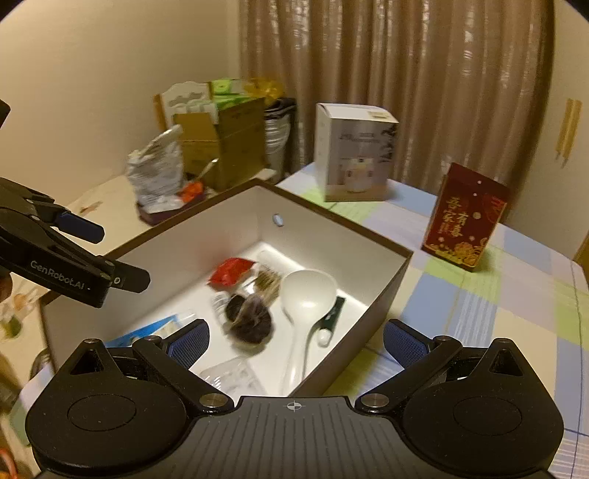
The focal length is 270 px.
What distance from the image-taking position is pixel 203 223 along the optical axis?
14.19 inches

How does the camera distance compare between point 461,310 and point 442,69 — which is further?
point 442,69

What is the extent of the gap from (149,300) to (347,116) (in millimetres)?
449

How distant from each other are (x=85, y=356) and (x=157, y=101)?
1.452 metres

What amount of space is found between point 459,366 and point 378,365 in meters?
0.253

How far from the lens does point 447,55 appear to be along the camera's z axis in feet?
3.078

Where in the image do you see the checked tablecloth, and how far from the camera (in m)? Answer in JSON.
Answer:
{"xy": [496, 313], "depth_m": 0.347}

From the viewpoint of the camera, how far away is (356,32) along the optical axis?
105.5 cm

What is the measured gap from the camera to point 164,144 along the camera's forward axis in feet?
3.207

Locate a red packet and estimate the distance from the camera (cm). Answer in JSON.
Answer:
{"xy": [231, 271], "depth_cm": 37.9}

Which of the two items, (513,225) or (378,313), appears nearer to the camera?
(378,313)

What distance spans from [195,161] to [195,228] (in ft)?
3.079

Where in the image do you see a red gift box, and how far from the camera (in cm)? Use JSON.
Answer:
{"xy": [465, 217], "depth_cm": 37.2}

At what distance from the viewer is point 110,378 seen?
0.185 feet

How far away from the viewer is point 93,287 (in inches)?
5.04

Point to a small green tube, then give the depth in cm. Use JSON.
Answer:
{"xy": [331, 320], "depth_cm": 34.0}

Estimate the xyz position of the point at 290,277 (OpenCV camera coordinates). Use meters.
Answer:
(-0.002, 0.028, 0.367)

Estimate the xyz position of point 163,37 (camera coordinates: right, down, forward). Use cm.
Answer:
(-78.3, -132.6, 114.2)

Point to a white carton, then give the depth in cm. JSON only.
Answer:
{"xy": [355, 155], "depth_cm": 49.9}

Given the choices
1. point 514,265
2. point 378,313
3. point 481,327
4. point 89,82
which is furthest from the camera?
point 89,82

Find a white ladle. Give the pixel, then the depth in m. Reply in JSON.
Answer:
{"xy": [307, 294], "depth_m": 0.360}

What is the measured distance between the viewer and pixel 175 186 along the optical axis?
1.070 meters

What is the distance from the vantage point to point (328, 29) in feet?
3.769
